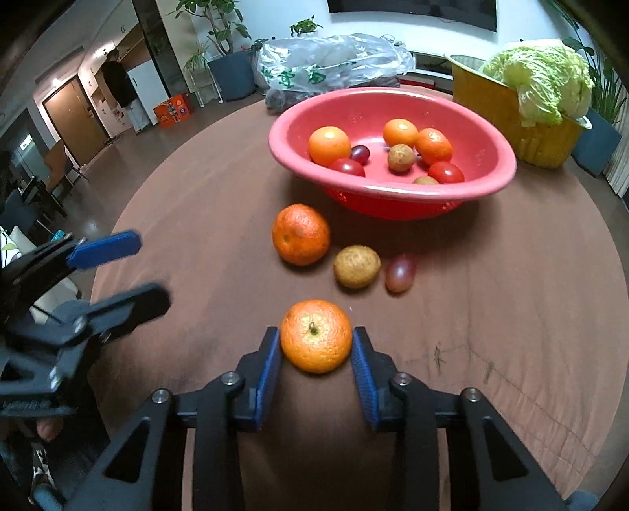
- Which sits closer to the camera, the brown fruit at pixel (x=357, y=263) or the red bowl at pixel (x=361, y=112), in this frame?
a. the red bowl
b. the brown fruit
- b. the brown fruit
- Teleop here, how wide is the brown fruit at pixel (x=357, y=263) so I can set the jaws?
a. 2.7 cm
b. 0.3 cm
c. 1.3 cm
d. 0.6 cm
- a. 2.7 cm
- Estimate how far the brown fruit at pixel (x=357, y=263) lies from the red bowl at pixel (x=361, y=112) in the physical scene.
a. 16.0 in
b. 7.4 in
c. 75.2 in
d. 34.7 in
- b. 7.4 in
